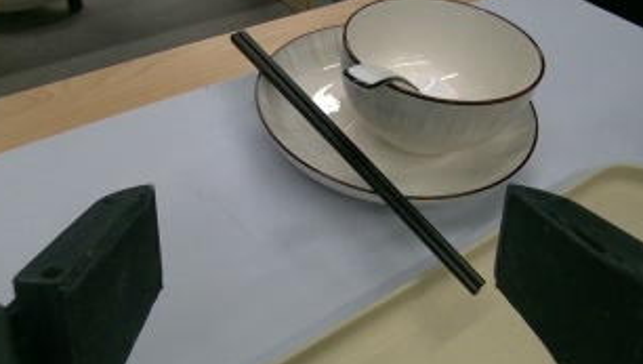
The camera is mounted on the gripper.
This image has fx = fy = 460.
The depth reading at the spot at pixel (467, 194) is 24.9 centimeters.
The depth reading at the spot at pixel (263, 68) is 29.8 centimeters.
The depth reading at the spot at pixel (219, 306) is 22.3 centimeters.
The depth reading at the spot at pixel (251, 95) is 34.0 centimeters.
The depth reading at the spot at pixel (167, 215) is 25.8 centimeters.
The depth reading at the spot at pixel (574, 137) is 33.8 centimeters.
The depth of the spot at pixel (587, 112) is 35.9 centimeters.
